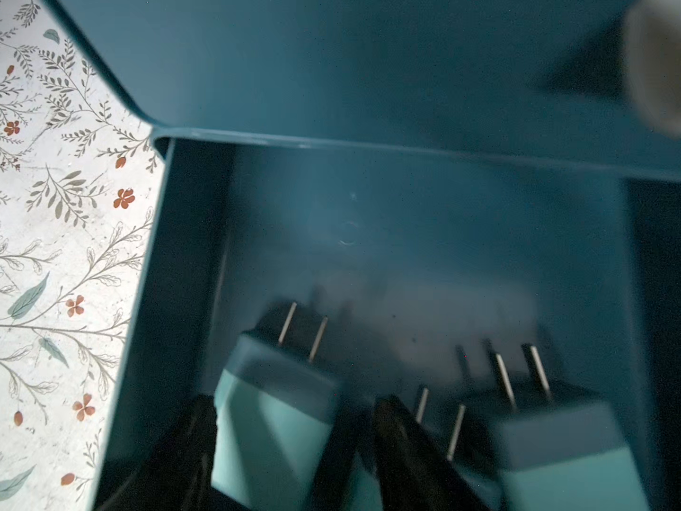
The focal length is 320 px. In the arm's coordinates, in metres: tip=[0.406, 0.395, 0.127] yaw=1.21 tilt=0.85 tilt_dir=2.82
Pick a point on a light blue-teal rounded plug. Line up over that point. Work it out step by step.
Light blue-teal rounded plug: at (276, 423)
Spot straight below the gripper: (303, 410)
Error right in the picture ≈ -0.008 m
Error up in the picture ≈ -0.004 m
Picture right, in the arm's axes = (cos(yaw), sin(yaw)) = (cos(1.21), sin(1.21)) = (0.353, 0.936)
Picture up, in the arm's axes = (-sin(yaw), cos(yaw)) = (-0.936, 0.353)
Move = error right · picture right + error up · picture up = -0.008 · (0.353, 0.936) + (-0.004) · (-0.936, 0.353) = (0.001, -0.009) m
Goal = tip + move = (0.406, 0.395) + (0.001, -0.009) = (0.407, 0.386) m
Length of the move = √(0.001² + (-0.009)²) = 0.009 m
Lined up before the move (within 0.02 m)? 0.009 < 0.02, so yes
